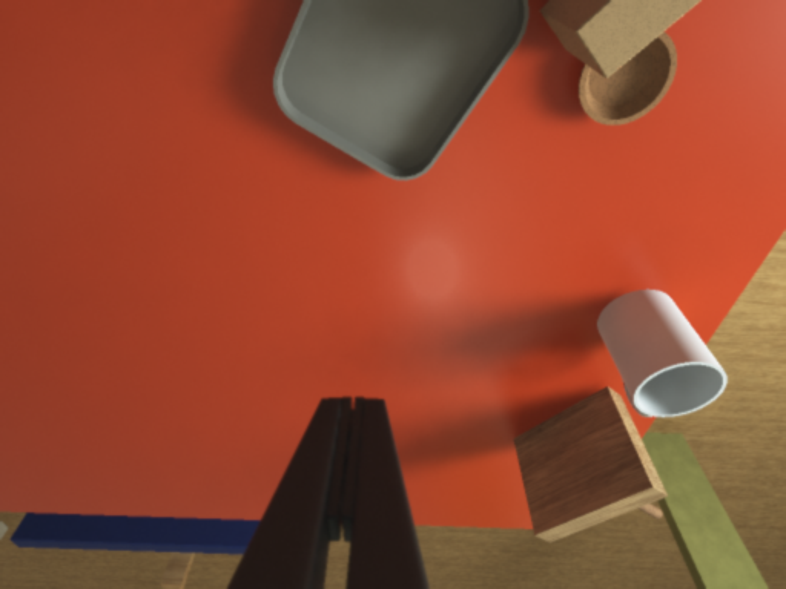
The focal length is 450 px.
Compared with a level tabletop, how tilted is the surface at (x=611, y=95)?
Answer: Approximately 0 degrees
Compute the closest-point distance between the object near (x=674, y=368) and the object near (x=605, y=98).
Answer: Approximately 7.5 inches
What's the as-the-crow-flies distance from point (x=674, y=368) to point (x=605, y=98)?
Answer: Approximately 11.3 inches
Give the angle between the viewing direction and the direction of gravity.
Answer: Approximately 39 degrees
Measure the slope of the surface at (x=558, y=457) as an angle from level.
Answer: Approximately 90 degrees
